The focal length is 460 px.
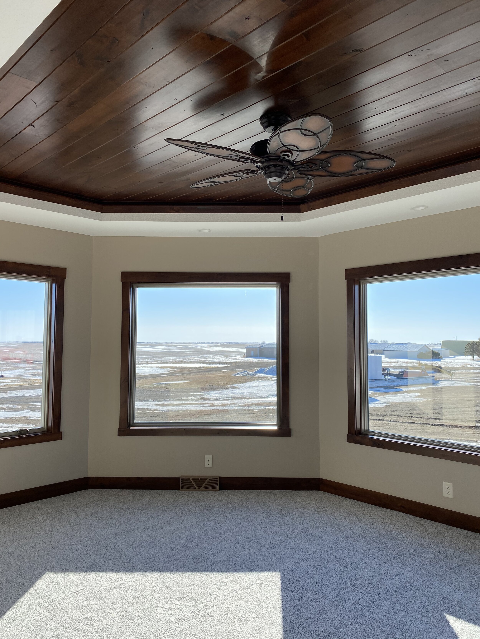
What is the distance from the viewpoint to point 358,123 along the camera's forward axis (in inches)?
103

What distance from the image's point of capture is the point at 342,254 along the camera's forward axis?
14.4 feet

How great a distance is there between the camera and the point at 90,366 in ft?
14.9

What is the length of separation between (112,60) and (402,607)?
3.08 metres

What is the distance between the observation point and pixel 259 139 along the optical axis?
281 cm

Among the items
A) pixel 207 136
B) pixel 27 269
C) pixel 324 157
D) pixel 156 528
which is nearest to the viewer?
pixel 324 157

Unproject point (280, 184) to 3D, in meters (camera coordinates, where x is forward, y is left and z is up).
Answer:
(2.56, -0.22, 0.75)

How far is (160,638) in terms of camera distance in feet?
7.25

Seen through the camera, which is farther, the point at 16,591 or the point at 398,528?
the point at 398,528

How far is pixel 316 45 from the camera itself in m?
1.92

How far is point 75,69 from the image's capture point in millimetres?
2094

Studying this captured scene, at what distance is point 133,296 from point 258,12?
3.23m

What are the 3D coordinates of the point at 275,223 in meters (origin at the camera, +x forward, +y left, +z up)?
(4.05, -0.31, 0.84)

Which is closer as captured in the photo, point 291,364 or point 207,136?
point 207,136

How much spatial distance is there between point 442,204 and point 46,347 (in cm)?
362

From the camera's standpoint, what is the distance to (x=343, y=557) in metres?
3.05

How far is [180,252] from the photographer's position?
15.0 ft

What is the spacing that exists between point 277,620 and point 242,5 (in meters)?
2.78

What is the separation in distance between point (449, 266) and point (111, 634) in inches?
131

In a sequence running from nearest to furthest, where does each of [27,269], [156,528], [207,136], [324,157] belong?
[324,157] < [207,136] < [156,528] < [27,269]

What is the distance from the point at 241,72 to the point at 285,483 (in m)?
3.58

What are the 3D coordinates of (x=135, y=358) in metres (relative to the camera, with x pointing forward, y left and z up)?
(4.60, 1.04, -0.39)

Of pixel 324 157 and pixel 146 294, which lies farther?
pixel 146 294
